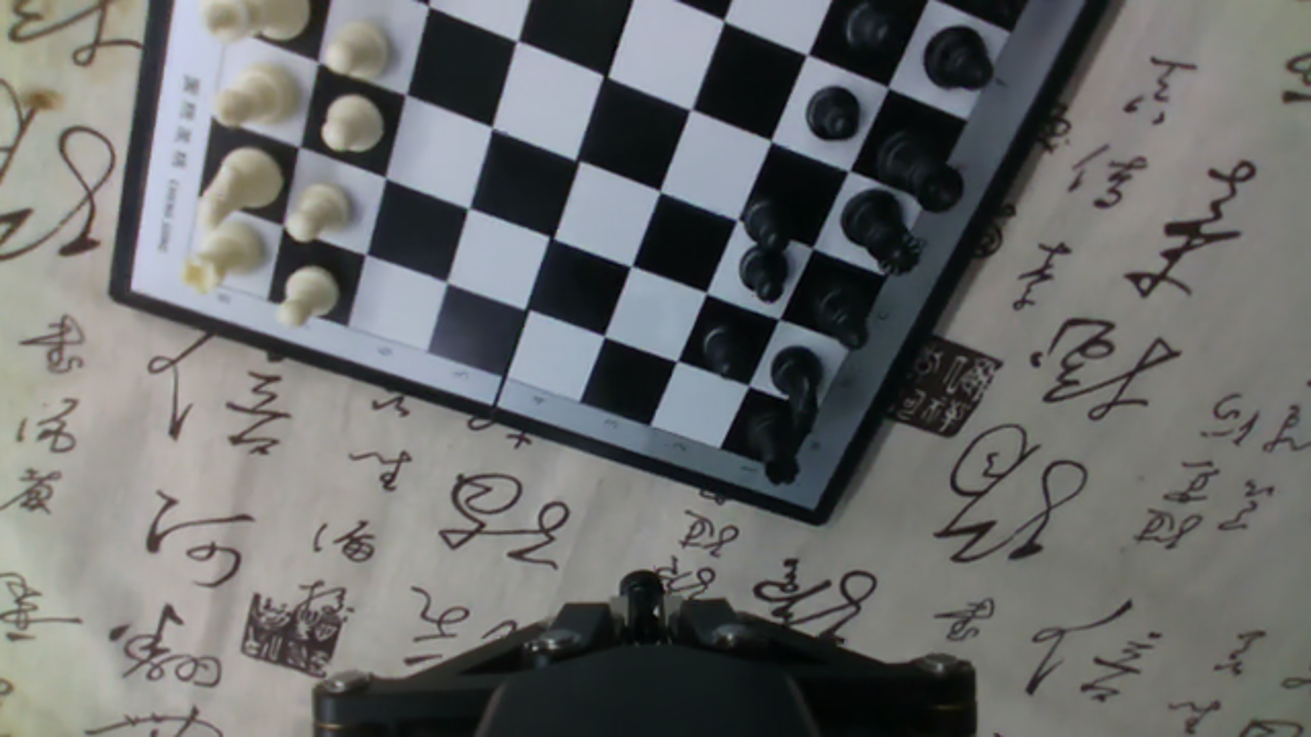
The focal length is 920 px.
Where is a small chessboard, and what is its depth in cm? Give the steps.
Pixel: (580, 205)
Edge pixels: (115, 261), (961, 261)
Size in pixels = 961 − 115 = 846 px
Actual size ≈ 23.1 cm
Distance from the camera = focal length × actual size ÷ size in pixels = 920 × 23.1 ÷ 846 = 25.1 cm
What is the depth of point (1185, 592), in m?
0.319
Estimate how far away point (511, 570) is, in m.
0.313
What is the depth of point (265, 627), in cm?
32.3
